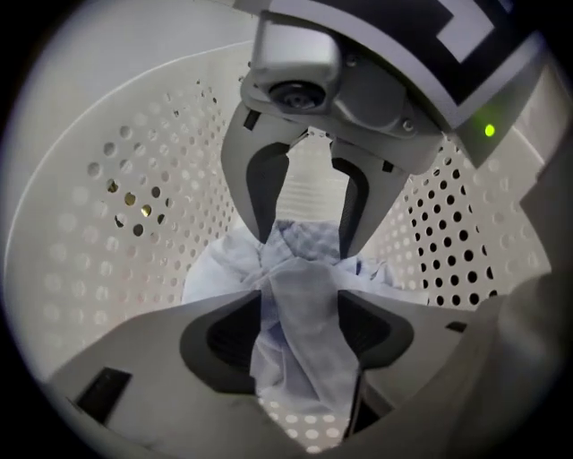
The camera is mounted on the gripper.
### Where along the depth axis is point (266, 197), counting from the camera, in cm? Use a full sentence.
The estimated depth of point (266, 197) from the camera is 9.6 cm.

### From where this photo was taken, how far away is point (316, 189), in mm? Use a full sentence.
The z-distance from the camera to point (316, 189) is 248 mm.

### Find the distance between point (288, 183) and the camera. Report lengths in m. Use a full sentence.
Point (288, 183) appears at a camera distance of 0.249 m.

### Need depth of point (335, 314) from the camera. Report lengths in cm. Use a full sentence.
Measured from the camera, point (335, 314) is 8.7 cm away.

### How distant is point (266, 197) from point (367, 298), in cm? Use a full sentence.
Taking depth into account, point (367, 298) and point (266, 197) are 9.3 cm apart.

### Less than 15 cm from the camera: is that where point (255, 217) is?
yes

